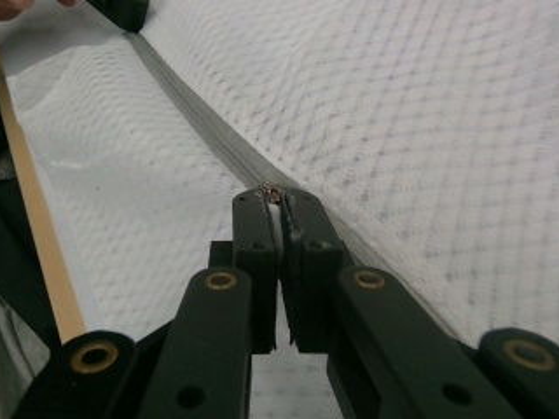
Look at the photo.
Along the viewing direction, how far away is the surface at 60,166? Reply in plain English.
204 mm.
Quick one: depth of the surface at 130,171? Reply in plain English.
Roughly 180 mm from the viewpoint.
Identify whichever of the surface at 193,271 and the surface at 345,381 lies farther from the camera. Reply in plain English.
The surface at 193,271 is farther.
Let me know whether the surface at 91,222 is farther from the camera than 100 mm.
Yes
